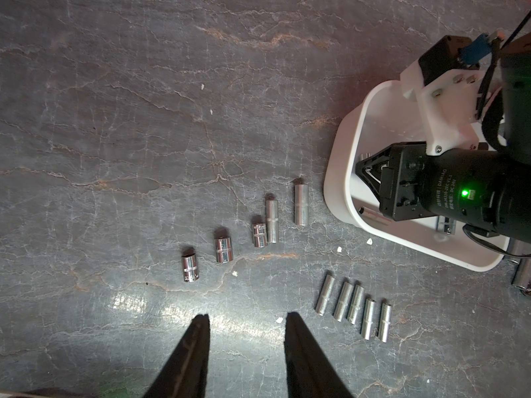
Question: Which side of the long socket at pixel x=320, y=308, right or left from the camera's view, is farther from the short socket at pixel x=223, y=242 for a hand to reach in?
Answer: right

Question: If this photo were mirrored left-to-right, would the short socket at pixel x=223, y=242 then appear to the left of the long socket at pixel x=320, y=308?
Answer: no

